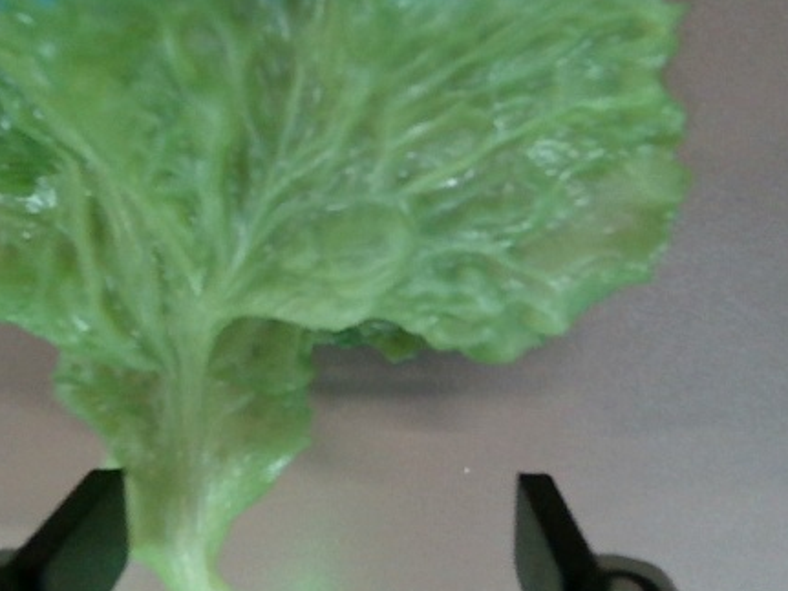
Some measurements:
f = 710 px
Where in the image do you see a leaf, and how far from the camera (in centimetres)?
(x=280, y=160), 9.6 cm

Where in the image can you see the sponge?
not in frame

